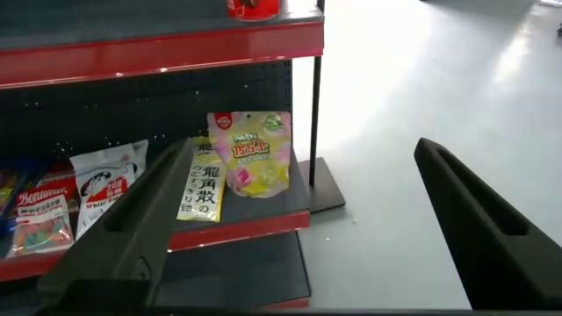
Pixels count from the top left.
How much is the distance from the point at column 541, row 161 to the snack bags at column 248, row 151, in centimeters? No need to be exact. 165 centimeters
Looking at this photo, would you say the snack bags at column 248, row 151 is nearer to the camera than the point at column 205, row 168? yes
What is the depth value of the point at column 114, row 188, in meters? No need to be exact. 0.66 meters
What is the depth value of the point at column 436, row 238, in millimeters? 1174 millimeters
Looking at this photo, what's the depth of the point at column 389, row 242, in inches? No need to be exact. 45 inches
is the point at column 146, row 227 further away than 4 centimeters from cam yes
